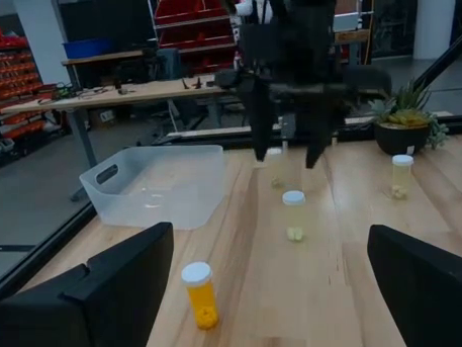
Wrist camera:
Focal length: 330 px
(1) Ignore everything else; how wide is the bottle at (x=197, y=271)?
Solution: For the bottle at (x=197, y=271), the width is 0.9 inches.
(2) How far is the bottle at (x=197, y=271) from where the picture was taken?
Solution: The camera sees the bottle at (x=197, y=271) at a depth of 11.3 inches.
